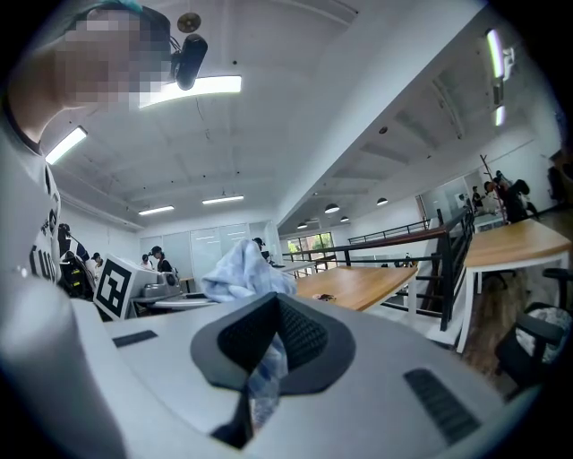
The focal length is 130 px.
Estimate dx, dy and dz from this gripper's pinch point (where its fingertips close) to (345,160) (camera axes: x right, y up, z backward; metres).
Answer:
(0.903, 1.025, -1.580)

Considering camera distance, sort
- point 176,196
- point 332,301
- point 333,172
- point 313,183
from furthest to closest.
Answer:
point 176,196, point 313,183, point 333,172, point 332,301

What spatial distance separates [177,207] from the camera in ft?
14.451

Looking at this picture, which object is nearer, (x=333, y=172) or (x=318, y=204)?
(x=333, y=172)

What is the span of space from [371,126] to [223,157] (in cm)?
342.1

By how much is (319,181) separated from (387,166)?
15.942ft

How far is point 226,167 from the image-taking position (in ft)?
11.995

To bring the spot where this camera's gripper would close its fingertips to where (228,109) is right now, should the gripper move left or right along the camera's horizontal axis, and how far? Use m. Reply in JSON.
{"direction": "left", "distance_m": 0.985}

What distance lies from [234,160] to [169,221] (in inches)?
134.05

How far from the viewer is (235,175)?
4140 mm

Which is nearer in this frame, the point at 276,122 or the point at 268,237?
the point at 276,122

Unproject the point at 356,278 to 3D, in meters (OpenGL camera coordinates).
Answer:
(0.630, -0.414, -1.013)

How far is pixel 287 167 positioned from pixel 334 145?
6.465 feet

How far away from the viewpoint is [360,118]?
113.7 centimetres

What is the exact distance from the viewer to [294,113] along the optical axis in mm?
2328

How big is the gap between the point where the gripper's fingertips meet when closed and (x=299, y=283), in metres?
1.304

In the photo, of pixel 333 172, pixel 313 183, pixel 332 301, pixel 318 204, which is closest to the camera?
pixel 332 301

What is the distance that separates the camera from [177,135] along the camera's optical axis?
2.112 meters

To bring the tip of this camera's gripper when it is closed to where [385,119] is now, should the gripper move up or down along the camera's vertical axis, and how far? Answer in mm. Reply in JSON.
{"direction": "up", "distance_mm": 1175}

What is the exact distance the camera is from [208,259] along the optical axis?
4.351 meters

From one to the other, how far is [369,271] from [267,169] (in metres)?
4.127

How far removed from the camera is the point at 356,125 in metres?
1.211

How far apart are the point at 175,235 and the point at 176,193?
151.3 centimetres

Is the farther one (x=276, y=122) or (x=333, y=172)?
(x=276, y=122)

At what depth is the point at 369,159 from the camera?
4.130 metres

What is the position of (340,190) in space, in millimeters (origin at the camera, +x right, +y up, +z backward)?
(2798, 1822, -5988)

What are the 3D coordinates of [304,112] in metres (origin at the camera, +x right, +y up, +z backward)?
(0.446, 2.230, -2.105)
